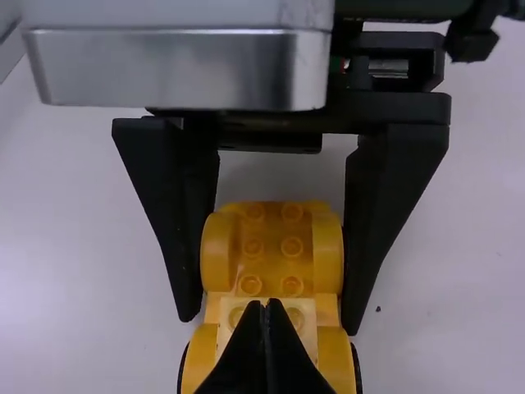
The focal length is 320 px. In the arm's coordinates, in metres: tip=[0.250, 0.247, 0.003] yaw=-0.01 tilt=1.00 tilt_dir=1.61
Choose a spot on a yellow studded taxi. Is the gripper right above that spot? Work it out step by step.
Yellow studded taxi: pixel (271, 247)
Going straight down, the gripper lands at: (273, 339)
Error right in the image ~ 0.002 m
Error up in the image ~ 0.029 m
Image right, in the arm's axes = (cos(yaw), sin(yaw)) = (cos(-0.01), sin(-0.01)) = (1.000, -0.010)
Image up, in the arm's axes = (-sin(yaw), cos(yaw)) = (0.010, 1.000)
Move = error right * image right + error up * image up = 0.002 * (1.000, -0.010) + 0.029 * (0.010, 1.000) = (0.002, 0.029) m
Target = tip + move = (0.250, 0.247) + (0.002, 0.029) = (0.252, 0.276) m
Distance to move = sqrt(0.002**2 + 0.029**2) = 0.029 m
Lined up (within 0.02 m)? 0.029 >= 0.02, so no
